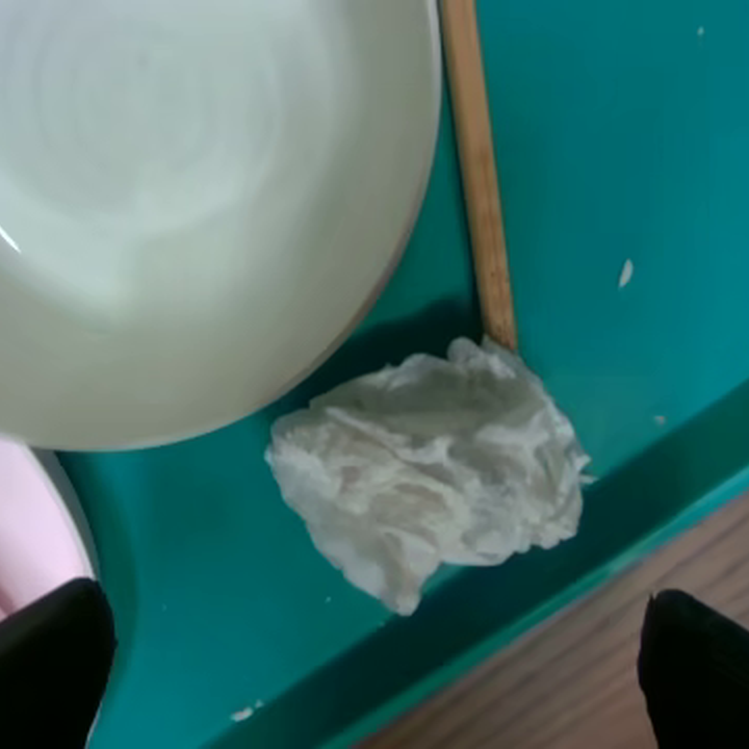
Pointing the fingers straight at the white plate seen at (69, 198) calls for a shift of 67 mm left and 43 mm up.
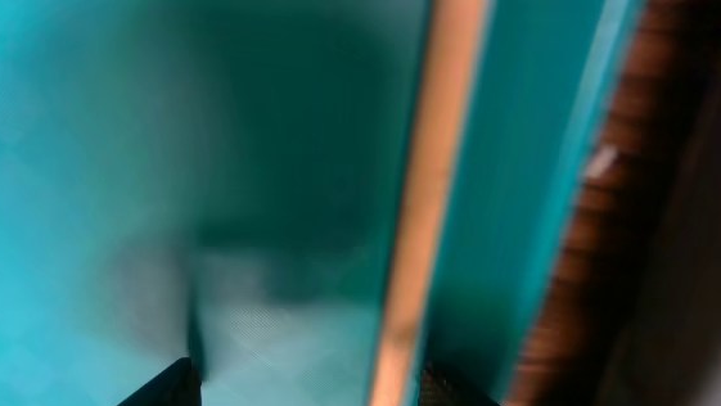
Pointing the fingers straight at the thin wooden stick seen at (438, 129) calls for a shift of 24 mm right and 56 mm up.
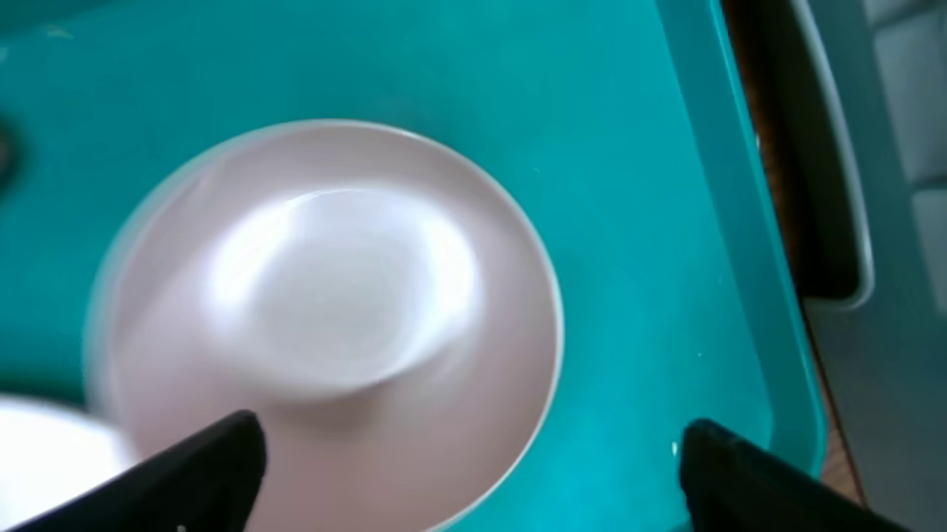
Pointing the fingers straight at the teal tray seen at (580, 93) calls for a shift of 40 mm right and 52 mm up.
